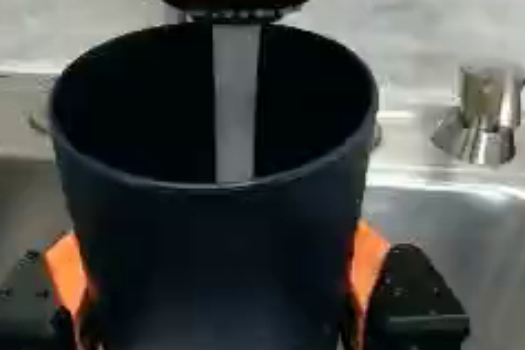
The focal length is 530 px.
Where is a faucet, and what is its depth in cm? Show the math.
Position in the image: (477, 127)
Endpoints: (470, 163), (488, 61)
Size in the image = √((488 − 470)² + (163 − 61)²) = 104 px
Real size ≈ 6.9 cm
Depth = focal length × real size / size in the image = 530 × 6.9 / 104 = 35.2 cm
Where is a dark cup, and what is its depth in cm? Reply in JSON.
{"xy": [218, 278], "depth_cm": 10.3}
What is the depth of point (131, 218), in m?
0.100
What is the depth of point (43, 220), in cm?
39.1
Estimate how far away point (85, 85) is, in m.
0.140
